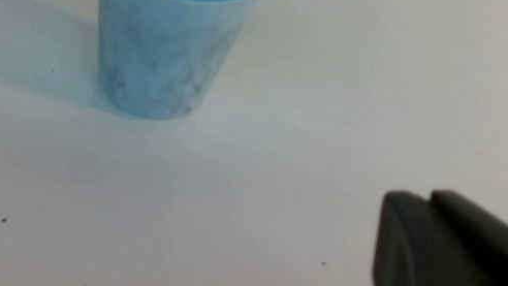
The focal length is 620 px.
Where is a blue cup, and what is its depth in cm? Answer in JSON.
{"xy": [175, 9], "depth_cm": 25.9}
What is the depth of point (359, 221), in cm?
30.5
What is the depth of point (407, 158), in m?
0.344
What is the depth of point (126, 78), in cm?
30.7
